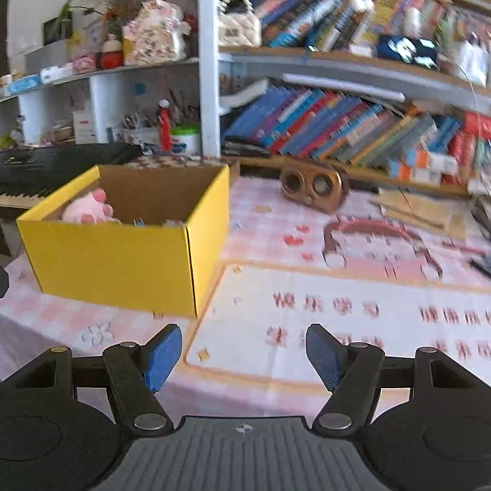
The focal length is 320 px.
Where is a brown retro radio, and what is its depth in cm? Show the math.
Position in the image: (311, 184)
Opposite edges: (304, 204), (321, 162)
Apparent size = sqrt((321 - 304)**2 + (204 - 162)**2) = 45 px
Actual size ~ 9.0 cm
Distance = focal length * actual size / apparent size = 320 * 9.0 / 45 = 64.0 cm
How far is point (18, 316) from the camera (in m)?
0.342
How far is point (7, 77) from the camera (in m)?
0.866
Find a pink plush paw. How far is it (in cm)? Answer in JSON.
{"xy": [87, 211], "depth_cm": 40.3}
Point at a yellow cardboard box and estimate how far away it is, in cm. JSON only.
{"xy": [119, 262], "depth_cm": 32.8}
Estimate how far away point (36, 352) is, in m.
0.344
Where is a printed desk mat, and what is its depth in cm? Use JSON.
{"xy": [359, 321], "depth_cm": 35.6}
